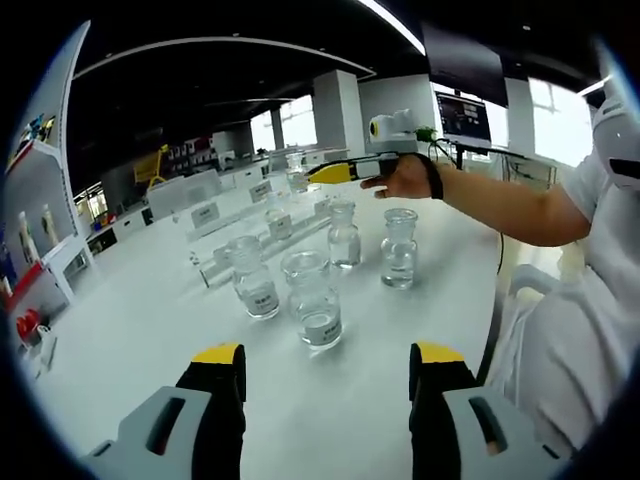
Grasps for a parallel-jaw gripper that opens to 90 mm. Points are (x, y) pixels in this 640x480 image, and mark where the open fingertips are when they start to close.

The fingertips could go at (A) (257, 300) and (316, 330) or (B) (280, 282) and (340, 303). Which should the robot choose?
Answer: B

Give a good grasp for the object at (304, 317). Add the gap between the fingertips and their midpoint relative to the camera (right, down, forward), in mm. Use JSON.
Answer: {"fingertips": [[276, 298], [345, 284]], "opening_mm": 59, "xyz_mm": [-14, 40, 171]}

